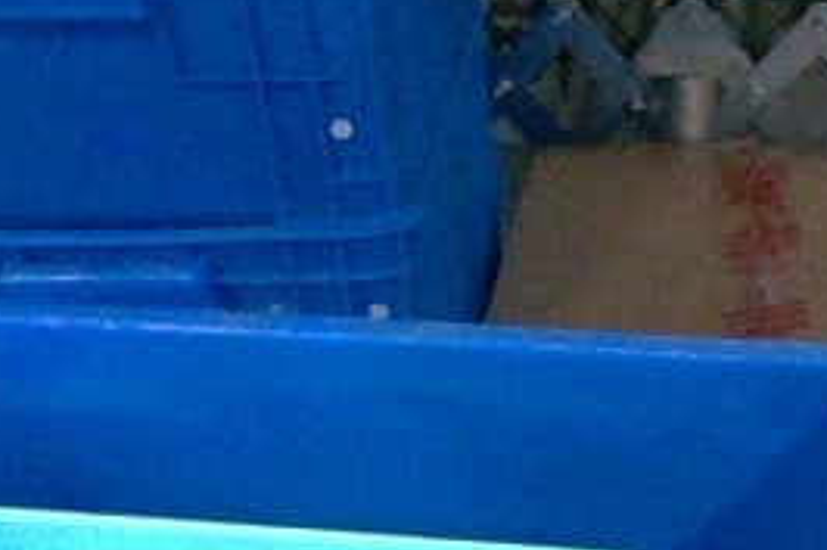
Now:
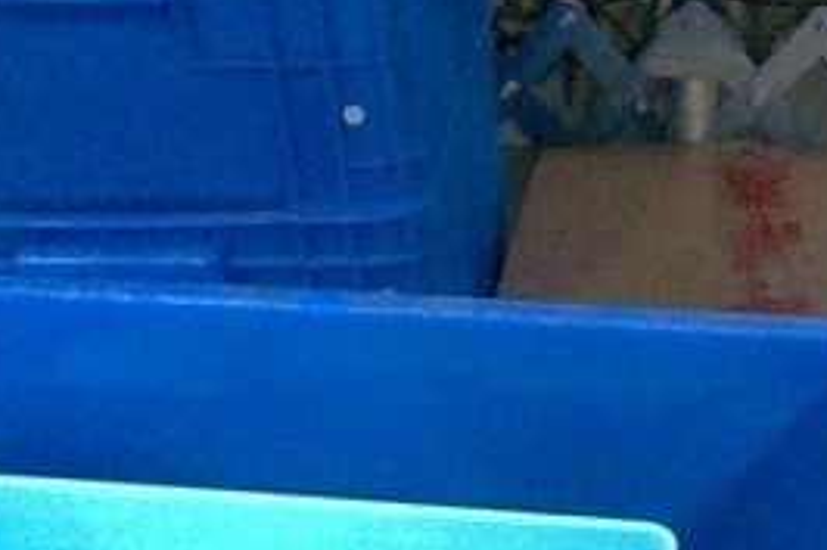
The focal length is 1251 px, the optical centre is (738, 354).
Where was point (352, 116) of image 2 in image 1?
[340, 130]
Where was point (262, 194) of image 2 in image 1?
[250, 209]
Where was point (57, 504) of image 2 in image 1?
[42, 536]
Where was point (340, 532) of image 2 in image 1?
out of view
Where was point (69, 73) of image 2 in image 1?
[51, 88]
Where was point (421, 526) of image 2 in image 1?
out of view
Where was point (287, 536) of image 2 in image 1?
out of view
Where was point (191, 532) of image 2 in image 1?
out of view
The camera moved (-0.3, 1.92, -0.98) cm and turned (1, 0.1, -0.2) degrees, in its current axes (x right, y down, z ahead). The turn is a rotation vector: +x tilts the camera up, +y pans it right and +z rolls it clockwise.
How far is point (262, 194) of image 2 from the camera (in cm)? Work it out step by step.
In image 1: (250, 209)
Lens distortion: small
Corrected for the turn = (250, 209) rotated by (-1, -0.1, 0.2) degrees = (249, 229)
Disparity in y = 229 - 194 = 35 px
Pixels from centre = 229 - 354 = -125 px
Depth = (focal length * move down - pixels from centre * move ahead) / disparity = (1251 * 1.92 - (-125) * (-0.98)) / 35 = (2401.92 - 122.5) / 35 = 2279.42 / 35 = 65.1 cm
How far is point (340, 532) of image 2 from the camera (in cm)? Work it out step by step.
In image 1: out of view, so can't triangulate
Estimated depth ~ 51.0 cm
